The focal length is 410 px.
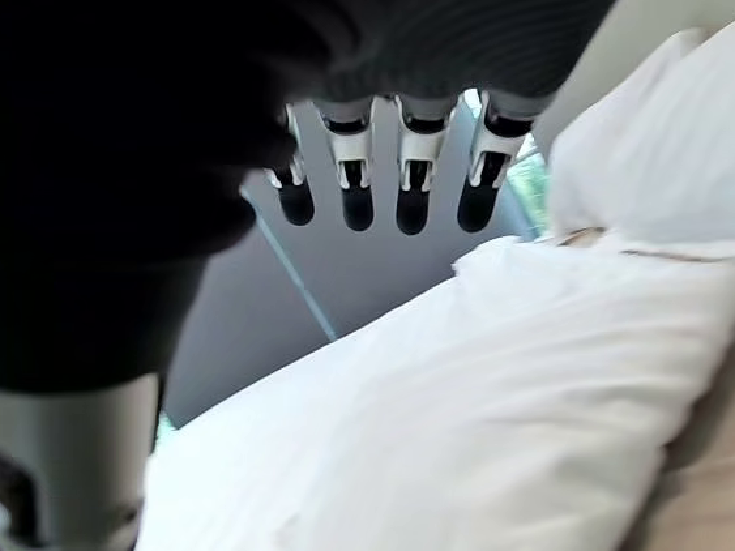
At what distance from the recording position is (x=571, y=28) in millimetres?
68

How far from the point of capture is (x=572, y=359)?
277 millimetres

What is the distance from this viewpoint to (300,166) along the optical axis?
16.4cm

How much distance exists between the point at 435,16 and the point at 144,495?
0.090 meters

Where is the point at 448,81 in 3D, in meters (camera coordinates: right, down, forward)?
(0.015, -0.036, 0.077)

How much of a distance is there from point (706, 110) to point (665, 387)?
1.207ft

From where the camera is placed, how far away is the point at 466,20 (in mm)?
66

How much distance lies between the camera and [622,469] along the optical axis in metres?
0.218

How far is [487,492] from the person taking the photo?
221 mm

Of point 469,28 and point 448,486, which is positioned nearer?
point 469,28

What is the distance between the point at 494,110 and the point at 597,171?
26.56 inches

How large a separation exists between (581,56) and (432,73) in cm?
2.7

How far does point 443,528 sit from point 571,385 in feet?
0.386

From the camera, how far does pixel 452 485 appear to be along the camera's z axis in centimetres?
23.6

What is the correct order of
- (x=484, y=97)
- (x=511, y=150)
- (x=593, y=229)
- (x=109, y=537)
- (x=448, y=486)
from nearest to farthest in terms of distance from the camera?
(x=109, y=537)
(x=484, y=97)
(x=511, y=150)
(x=448, y=486)
(x=593, y=229)

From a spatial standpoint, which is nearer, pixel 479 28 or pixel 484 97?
pixel 479 28

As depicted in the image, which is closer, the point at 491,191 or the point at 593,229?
the point at 491,191

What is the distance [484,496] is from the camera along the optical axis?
0.722 ft

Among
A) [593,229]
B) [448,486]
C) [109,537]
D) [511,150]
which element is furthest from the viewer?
[593,229]

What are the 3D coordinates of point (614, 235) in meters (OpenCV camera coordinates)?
(0.379, -0.061, 0.637)

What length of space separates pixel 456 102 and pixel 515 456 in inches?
7.89

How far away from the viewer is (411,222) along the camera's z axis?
0.617ft

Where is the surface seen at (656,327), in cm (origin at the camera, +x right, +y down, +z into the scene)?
(19.5, 3.5, 27.8)
